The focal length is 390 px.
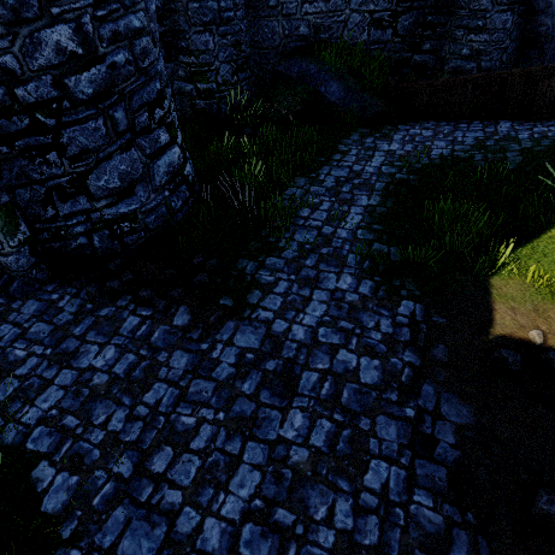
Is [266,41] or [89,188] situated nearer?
[89,188]

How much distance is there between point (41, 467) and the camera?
3.98 meters

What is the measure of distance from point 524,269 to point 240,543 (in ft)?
19.4

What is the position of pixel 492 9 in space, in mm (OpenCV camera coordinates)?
(6003, -7521, 12192)

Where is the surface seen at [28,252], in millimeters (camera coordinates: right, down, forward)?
(-4126, -409, 6024)

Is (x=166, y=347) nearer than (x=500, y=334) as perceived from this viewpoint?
Yes

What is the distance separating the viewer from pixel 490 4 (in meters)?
12.1

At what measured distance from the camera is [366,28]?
13.0 m

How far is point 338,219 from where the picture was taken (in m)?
7.76

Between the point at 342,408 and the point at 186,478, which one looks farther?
the point at 342,408

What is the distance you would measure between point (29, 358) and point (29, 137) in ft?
10.6

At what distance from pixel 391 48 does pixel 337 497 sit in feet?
45.9

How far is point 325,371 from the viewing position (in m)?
5.03

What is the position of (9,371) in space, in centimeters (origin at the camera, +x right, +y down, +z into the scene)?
(-372, 130, 490)

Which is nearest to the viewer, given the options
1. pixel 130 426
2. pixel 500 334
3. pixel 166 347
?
pixel 130 426

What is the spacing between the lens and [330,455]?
165 inches

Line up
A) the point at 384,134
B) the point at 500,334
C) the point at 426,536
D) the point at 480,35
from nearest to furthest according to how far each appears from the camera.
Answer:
the point at 426,536 → the point at 500,334 → the point at 384,134 → the point at 480,35

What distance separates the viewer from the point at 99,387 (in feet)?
15.7

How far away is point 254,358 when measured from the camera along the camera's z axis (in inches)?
203

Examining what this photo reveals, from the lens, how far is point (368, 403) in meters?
4.70

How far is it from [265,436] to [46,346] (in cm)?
346

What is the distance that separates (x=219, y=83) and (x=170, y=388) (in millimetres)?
9621

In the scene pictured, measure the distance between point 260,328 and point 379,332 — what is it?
1.71 meters
